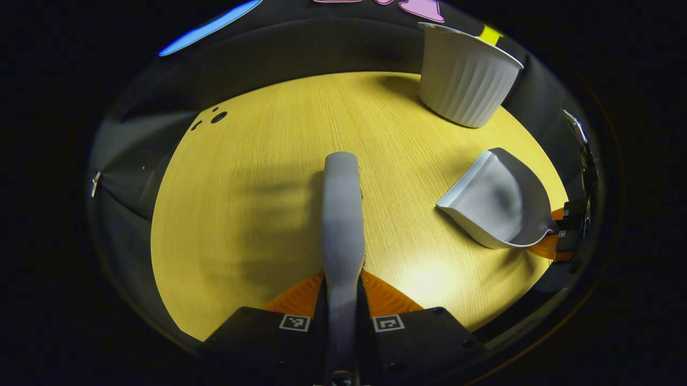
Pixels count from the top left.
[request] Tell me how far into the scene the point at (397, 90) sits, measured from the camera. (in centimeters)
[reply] 30.6 cm
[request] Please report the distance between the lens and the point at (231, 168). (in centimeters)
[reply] 21.8 cm
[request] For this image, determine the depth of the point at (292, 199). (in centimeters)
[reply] 19.4 cm
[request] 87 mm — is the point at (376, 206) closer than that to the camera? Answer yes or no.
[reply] No
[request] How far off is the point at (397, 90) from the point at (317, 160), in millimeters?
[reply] 282 mm
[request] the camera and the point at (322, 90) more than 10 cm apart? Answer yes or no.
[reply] Yes
